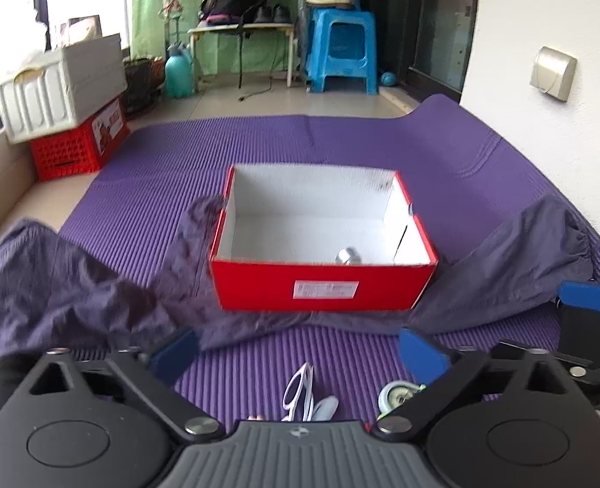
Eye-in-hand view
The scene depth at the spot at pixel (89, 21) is six hundred eighty-nine millimetres.
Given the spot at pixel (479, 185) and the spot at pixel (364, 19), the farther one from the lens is the spot at pixel (364, 19).
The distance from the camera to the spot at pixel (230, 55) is one thousand six hundred thirty millimetres.
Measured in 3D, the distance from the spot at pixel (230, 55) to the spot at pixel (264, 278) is one thousand seven hundred six millimetres.
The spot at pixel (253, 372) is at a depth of three hundred eighty-two millimetres.
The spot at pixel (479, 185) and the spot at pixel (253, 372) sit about seven hundred twenty-two millimetres from each other.
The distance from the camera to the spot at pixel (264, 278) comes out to three hundred ninety-two millimetres.
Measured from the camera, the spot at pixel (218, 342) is three hundred ninety-three millimetres away.
